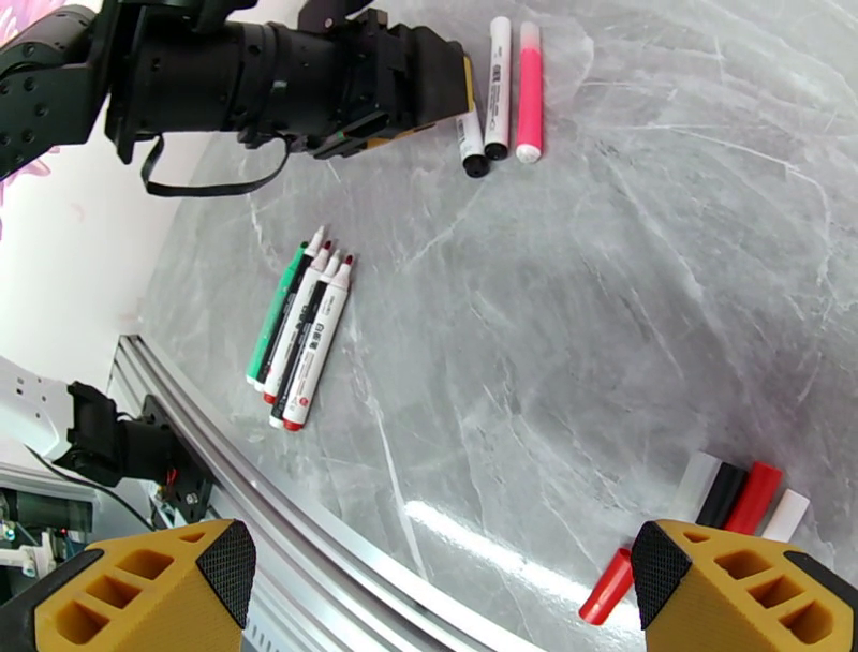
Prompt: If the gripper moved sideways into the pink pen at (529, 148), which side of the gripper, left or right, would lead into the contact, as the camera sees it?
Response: Right

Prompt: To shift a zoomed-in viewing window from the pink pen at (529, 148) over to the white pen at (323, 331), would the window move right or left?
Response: Left

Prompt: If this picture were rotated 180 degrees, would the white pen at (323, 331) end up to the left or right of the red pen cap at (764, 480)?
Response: Right

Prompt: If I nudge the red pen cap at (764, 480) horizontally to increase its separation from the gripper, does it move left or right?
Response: Right

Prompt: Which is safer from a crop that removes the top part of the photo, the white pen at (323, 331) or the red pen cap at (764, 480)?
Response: The red pen cap

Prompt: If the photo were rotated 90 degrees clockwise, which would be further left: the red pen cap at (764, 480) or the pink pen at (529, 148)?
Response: The red pen cap

